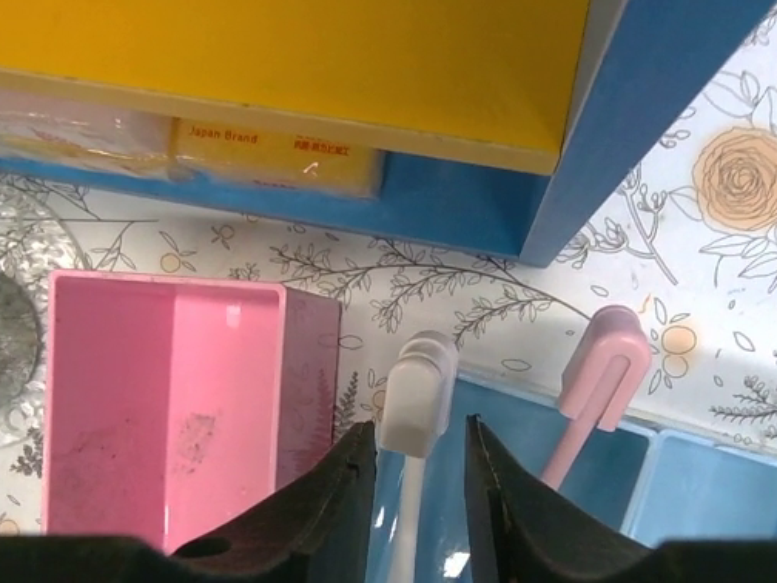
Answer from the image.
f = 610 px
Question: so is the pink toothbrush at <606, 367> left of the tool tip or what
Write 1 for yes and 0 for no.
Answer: 0

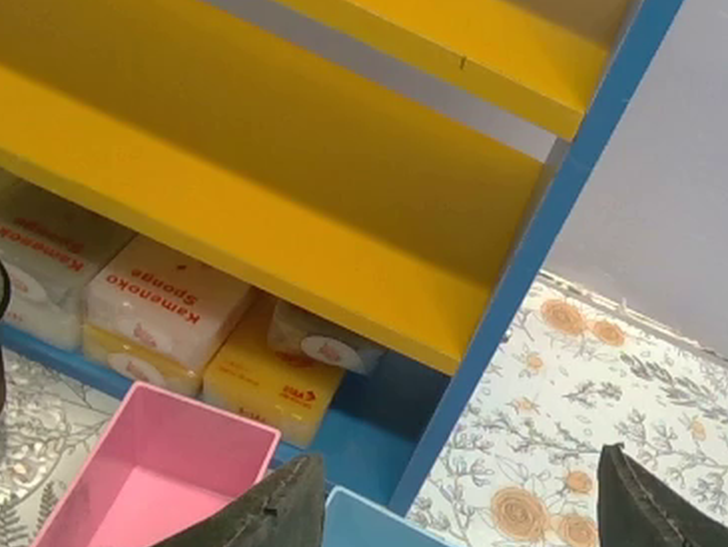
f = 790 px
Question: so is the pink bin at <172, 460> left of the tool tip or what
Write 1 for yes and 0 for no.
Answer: 1

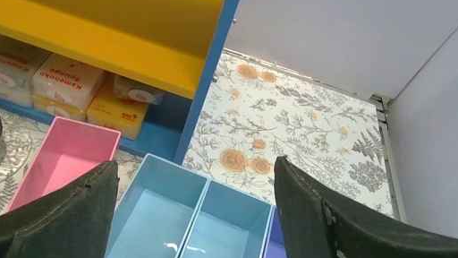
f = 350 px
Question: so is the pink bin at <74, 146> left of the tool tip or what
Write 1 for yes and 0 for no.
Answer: 1

